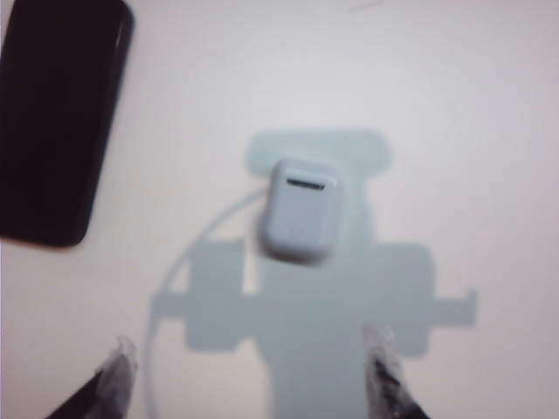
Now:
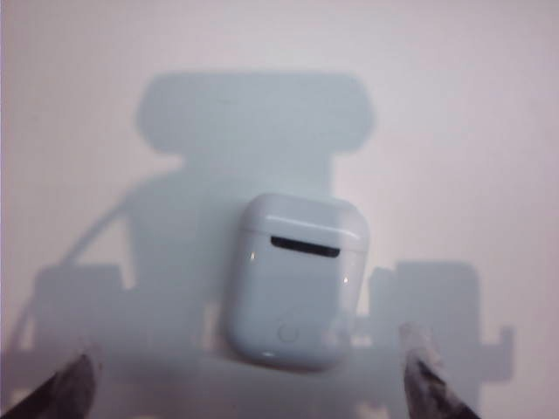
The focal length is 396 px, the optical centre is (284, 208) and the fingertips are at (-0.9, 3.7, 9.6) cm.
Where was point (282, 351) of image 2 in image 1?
[292, 243]
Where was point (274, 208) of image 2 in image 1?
[289, 165]
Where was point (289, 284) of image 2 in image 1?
[296, 205]
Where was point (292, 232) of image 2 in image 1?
[298, 176]
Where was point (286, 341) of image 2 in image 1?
[295, 237]
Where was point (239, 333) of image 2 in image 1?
[270, 232]
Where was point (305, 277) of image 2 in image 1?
[305, 201]
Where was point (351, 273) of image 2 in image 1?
[331, 200]
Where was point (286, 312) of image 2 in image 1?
[294, 221]
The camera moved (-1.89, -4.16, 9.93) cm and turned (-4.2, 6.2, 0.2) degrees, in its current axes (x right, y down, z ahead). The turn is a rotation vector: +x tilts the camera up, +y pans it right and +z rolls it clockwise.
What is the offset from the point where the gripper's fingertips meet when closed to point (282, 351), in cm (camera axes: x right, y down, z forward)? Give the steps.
Same point in image 1: (292, 243)
Lens distortion: small
Without the rotation = (292, 243) rotated by (4.2, -6.2, -0.2) degrees = (249, 214)
Shift in y = 214 - 351 = -137 px
Pixels from centre = 214 - 208 = 6 px
Depth = (focal length × move down - pixels from centre × move ahead) / shift = (396 × (-4.16) - 6 × 9.93) / (-137) = (-1647.36 - 59.58) / (-137) = -1706.94 / (-137) = 12.5 cm
Right of the camera = (x - centre x) × depth / focal length = (282 - 284) × 12.5 / 396 = -0.1 cm
Down from the camera = (y - centre y) × depth / focal length = (351 - 208) × 12.5 / 396 = 4.5 cm
From the fingertips = (right, down, depth) - fingertips = (-0.1, 4.5, 12.5) - (-0.9, 3.7, 9.6) = (0.8, 0.8, 2.9) cm
Between the fingers? no
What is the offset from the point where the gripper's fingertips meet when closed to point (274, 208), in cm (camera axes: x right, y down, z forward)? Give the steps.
Same point in image 1: (289, 165)
Lens distortion: small
Without the rotation = (289, 165) rotated by (4.2, -6.2, -0.2) degrees = (246, 135)
Shift in y = 135 - 208 = -73 px
Pixels from centre = 135 - 208 = -73 px
Depth = (focal length × move down - pixels from centre × move ahead) / shift = (396 × (-4.16) - (-73) × 9.93) / (-73) = (-1647.36 - (-724.89)) / (-73) = -922.47 / (-73) = 12.6 cm
Right of the camera = (x - centre x) × depth / focal length = (274 - 284) × 12.6 / 396 = -0.3 cm
Down from the camera = (y - centre y) × depth / focal length = (208 - 208) × 12.6 / 396 = 0.0 cm
From the fingertips = (right, down, depth) - fingertips = (-0.3, 0.0, 12.6) - (-0.9, 3.7, 9.6) = (0.6, -3.7, 3.0) cm
Between the fingers? no
